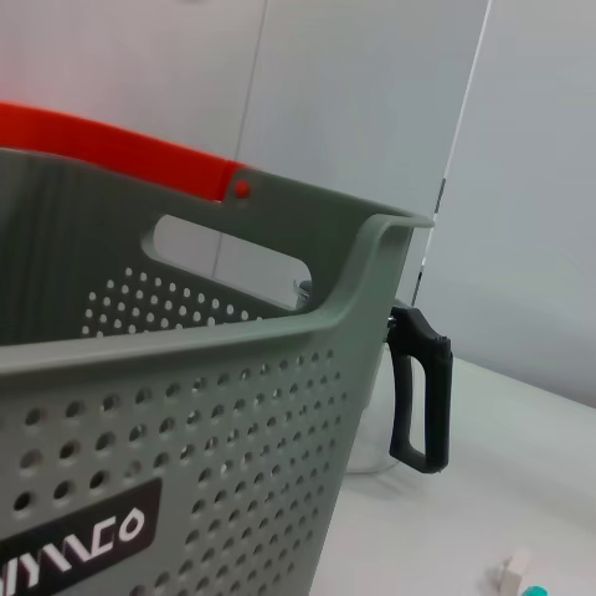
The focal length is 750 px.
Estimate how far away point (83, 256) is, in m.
0.42
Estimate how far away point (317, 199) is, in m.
0.36
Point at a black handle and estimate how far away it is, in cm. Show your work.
Pixel: (412, 338)
Endpoints: (420, 312), (420, 471)
Size in pixels = 471 - 312 = 159 px
True size ≈ 10.4 cm
Depth = focal length · true size / size in pixels = 750 · 10.4 / 159 = 49.1 cm
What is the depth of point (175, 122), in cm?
92.9
